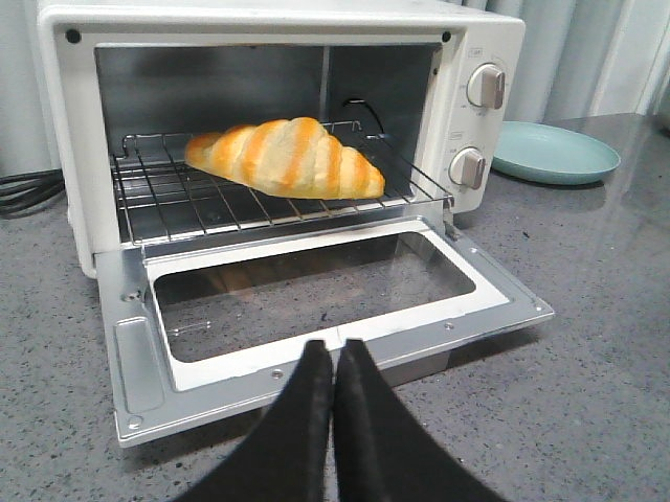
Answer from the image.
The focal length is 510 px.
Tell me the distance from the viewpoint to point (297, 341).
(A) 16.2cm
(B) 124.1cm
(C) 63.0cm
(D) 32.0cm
(D) 32.0cm
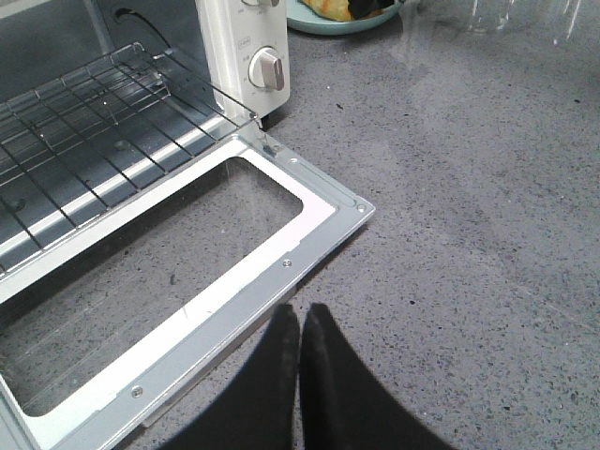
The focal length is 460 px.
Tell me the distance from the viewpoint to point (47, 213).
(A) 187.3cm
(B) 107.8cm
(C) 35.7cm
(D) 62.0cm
(C) 35.7cm
